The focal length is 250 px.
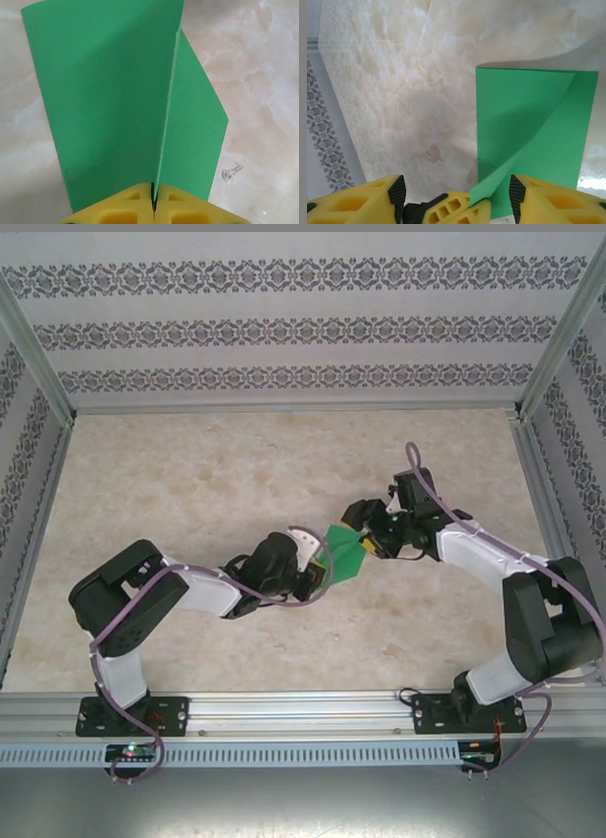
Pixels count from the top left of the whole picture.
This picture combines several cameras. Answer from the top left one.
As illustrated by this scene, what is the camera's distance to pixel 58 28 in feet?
0.463

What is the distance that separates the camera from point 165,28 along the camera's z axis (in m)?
0.162

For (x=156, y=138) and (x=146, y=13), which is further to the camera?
(x=146, y=13)

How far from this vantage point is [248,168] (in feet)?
0.448

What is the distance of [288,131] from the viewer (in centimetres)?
15.4

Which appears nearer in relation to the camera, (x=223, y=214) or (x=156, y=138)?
(x=223, y=214)

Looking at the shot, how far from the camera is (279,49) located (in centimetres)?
18.5

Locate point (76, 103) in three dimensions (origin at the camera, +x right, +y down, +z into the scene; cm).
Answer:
(-3.7, -0.4, 12.5)

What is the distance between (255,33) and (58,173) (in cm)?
16.6

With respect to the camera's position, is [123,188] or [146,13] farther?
[146,13]

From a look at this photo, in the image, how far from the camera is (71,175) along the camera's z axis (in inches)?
4.40

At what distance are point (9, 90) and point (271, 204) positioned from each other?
0.478 ft

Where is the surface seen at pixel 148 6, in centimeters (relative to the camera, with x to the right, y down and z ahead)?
(-0.1, -7.1, 16.7)

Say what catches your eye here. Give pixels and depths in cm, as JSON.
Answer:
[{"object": "green sheet", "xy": [106, 92], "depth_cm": 13.2}]

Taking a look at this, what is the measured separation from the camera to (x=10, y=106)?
118 millimetres

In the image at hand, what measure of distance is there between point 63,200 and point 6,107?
5.1 cm

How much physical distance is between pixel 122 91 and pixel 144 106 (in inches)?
0.57

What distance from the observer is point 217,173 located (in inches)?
5.14
